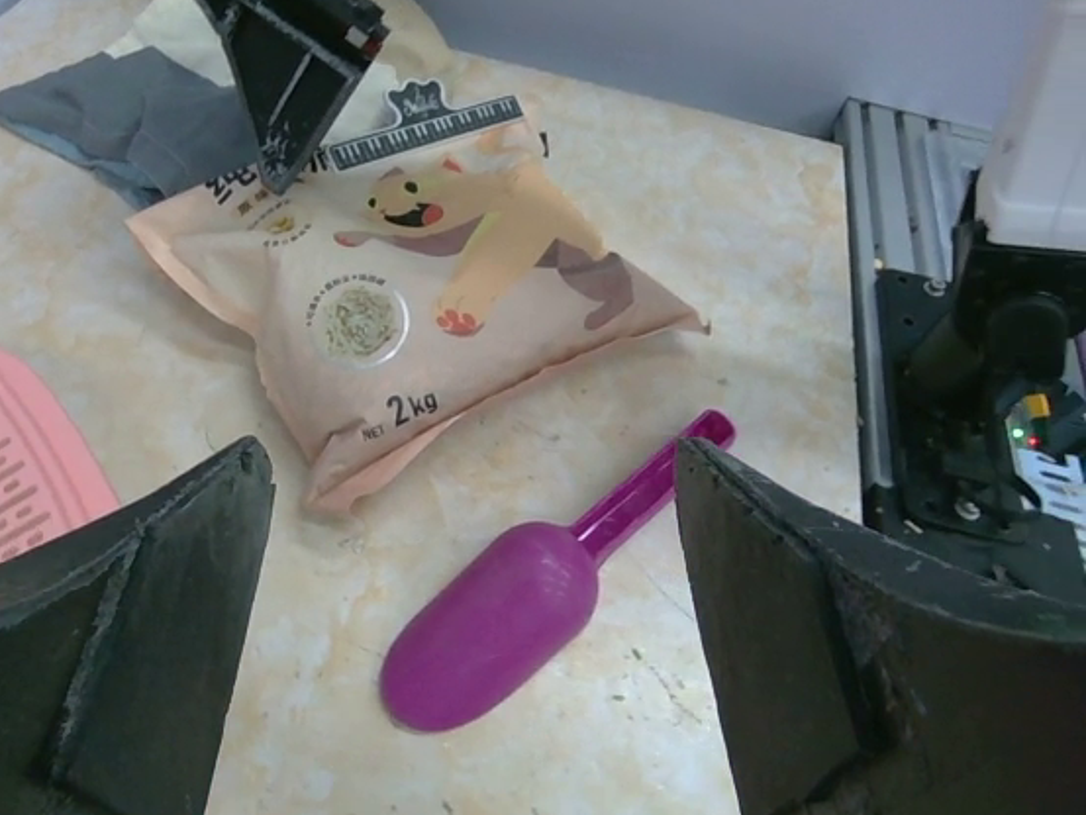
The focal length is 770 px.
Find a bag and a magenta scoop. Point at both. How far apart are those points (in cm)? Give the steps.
Bag: pixel (422, 275), depth ≈ 39.8 cm
Magenta scoop: pixel (522, 602), depth ≈ 34.5 cm
Offset in the image plane ≈ 16.1 cm
Depth offset = 39.8 - 34.5 = 5.3 cm
Straight-line distance = √(offset in the image plane² + depth offset²) = √(16.1² + 5.3²) = 16.9 cm
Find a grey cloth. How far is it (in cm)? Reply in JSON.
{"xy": [134, 118], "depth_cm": 50.9}
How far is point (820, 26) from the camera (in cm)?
63.2
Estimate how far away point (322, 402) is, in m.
0.376
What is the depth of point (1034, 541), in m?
0.422
